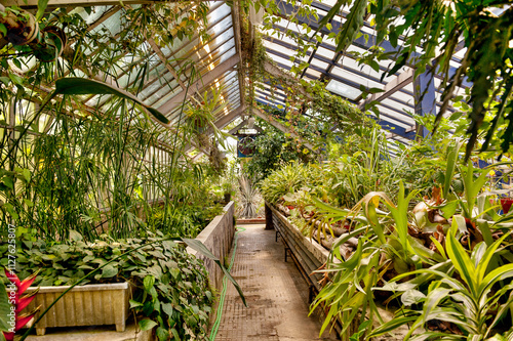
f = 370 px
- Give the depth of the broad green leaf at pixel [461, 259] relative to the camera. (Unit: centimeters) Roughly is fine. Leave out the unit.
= 150
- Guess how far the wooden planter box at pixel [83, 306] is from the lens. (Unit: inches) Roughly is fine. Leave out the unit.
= 67
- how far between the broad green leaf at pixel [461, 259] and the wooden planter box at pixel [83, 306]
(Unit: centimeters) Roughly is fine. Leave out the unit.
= 167
